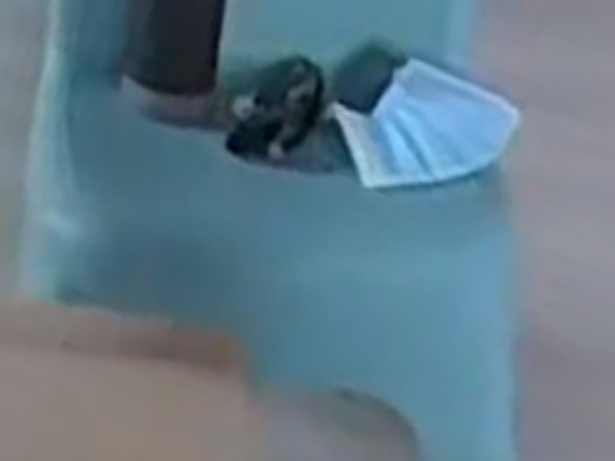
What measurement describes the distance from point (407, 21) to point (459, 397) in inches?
12.84

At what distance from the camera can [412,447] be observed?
1.490 m

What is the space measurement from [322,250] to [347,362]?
8.8cm

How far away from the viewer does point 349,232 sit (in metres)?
1.432

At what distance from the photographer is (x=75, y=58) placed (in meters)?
1.507

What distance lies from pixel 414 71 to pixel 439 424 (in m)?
0.278

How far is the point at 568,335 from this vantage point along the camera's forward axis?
176.0 cm

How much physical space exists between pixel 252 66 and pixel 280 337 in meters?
0.294

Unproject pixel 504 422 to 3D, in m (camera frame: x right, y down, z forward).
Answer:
(0.149, 0.145, 1.497)

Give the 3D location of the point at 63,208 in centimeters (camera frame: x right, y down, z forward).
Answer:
(-17.0, -1.6, 138.0)

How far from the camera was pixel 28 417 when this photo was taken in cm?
87.4

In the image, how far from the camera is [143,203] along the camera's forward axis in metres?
1.409

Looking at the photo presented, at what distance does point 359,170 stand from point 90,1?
0.238m

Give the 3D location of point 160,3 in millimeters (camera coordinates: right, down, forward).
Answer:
(-110, -170, 1478)

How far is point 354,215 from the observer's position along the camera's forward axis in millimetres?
1439

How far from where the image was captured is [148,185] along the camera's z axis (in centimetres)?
142.2

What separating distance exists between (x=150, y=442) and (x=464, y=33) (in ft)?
2.589

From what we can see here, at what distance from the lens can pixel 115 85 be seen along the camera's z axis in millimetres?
1512
